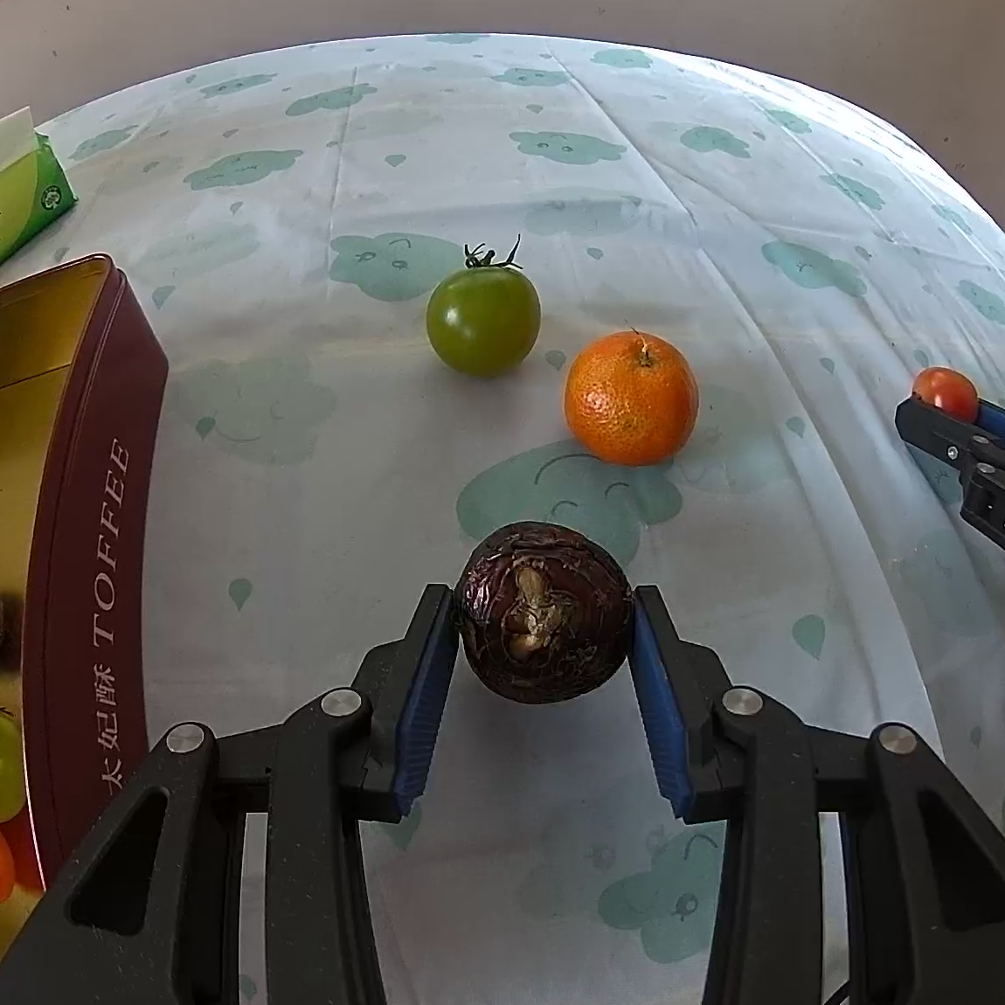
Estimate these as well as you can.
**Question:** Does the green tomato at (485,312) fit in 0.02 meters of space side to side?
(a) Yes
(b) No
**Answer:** b

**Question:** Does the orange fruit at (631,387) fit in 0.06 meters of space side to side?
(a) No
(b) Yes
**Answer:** b

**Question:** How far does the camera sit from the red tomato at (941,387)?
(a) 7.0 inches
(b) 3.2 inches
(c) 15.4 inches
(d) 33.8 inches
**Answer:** a

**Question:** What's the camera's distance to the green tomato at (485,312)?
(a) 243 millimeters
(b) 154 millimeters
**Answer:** b

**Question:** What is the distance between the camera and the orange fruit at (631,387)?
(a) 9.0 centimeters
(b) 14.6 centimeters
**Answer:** b

